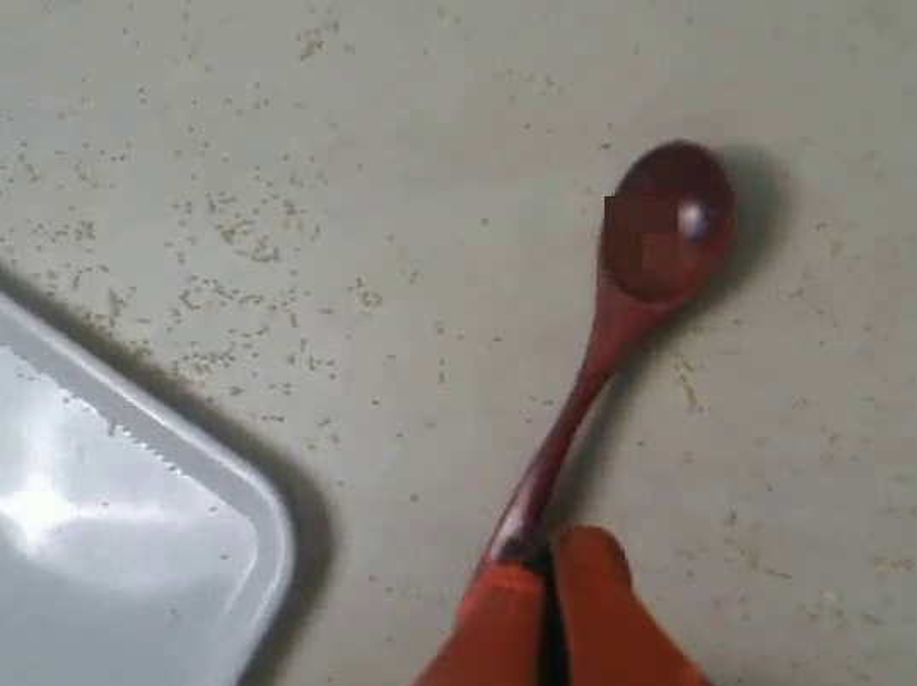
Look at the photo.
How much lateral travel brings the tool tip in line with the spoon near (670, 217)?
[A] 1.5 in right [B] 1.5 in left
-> [A] 1.5 in right
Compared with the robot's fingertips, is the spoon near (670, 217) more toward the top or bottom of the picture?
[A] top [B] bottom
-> [A] top
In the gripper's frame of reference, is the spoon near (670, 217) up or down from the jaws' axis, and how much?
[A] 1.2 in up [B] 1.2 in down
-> [A] 1.2 in up
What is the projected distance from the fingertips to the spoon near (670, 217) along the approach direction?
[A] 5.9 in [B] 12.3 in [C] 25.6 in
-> [A] 5.9 in
